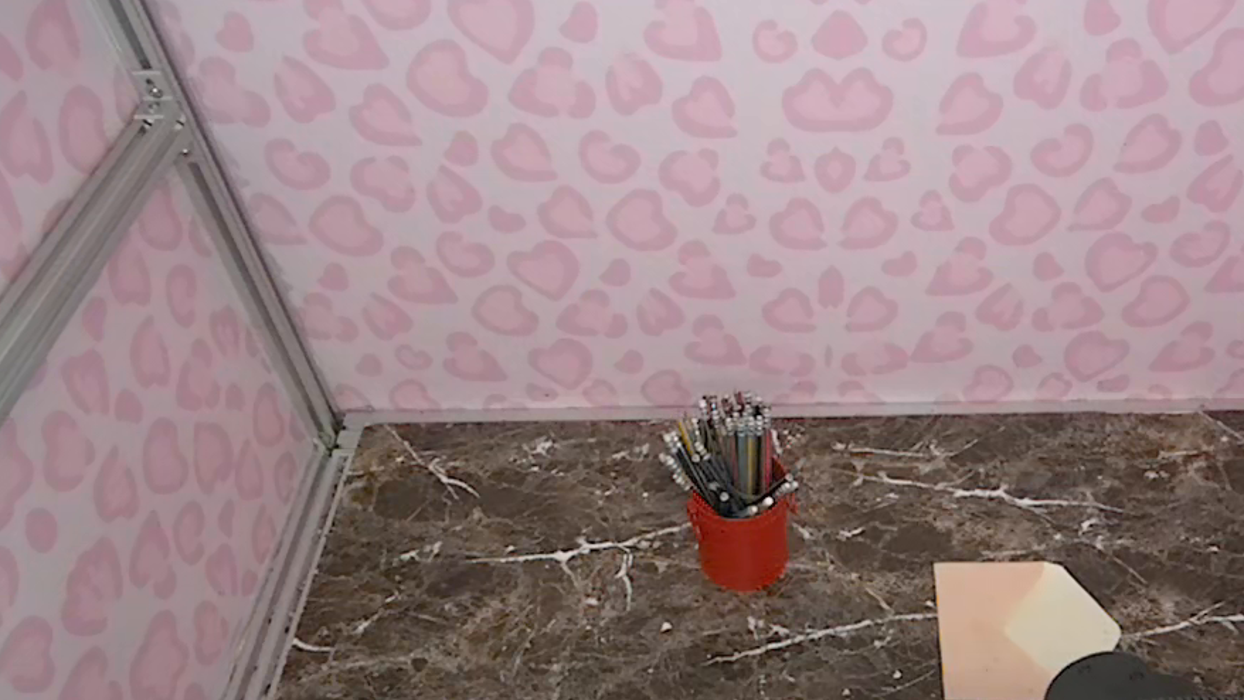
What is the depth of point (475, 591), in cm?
108.0
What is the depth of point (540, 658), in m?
1.029
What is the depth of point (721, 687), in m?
1.005
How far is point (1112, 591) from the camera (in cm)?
107.1
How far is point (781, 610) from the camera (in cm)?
106.3
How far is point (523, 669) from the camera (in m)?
1.020
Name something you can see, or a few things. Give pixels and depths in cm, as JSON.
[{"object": "red pencil cup", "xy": [736, 563], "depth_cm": 108.6}]
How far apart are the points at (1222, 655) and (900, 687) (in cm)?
31.5
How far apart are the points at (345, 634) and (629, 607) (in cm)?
28.2
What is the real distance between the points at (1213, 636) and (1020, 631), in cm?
18.7
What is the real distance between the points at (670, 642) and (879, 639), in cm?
20.4
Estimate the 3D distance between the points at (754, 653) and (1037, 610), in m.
0.288
